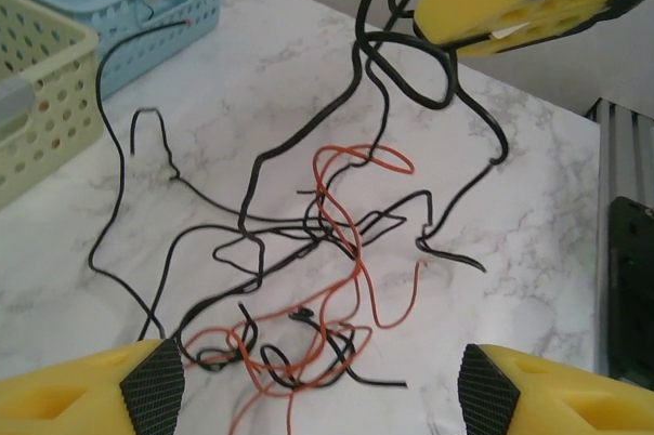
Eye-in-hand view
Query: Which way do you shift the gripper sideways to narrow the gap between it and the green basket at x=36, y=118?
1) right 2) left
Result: 2)
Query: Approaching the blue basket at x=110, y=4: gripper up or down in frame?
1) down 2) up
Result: 2)
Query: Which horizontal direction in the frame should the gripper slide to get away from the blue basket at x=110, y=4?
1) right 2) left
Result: 1)
